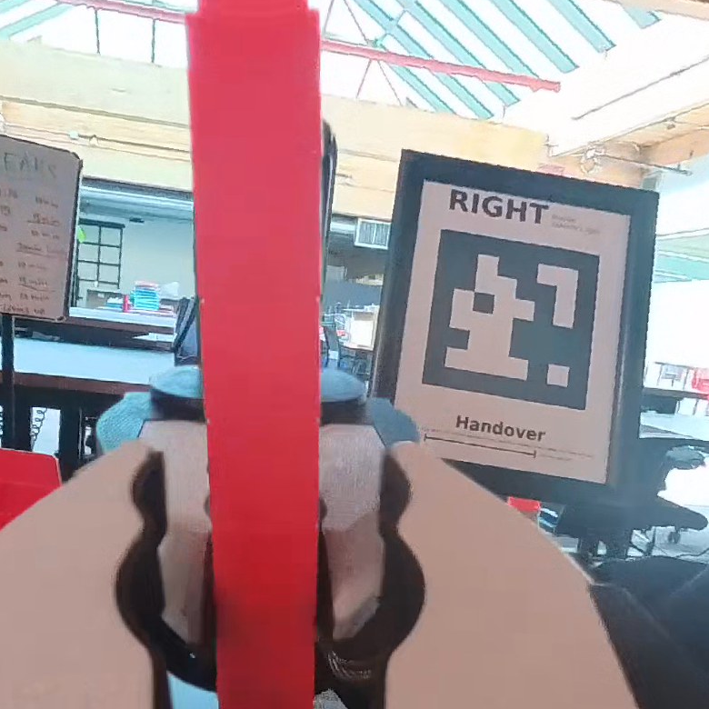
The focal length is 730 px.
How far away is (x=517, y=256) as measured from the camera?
0.729m

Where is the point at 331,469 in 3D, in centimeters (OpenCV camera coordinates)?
(-0.6, 3.1, 18.5)

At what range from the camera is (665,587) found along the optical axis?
14.48 inches

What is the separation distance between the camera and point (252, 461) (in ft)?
0.396

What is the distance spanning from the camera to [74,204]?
150.2 cm

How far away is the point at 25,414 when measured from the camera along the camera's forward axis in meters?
1.721

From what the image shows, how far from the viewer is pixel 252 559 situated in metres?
0.125

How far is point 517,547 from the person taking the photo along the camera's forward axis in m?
0.098

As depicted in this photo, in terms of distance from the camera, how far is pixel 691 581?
36.0 centimetres

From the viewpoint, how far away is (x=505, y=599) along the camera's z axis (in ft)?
0.288
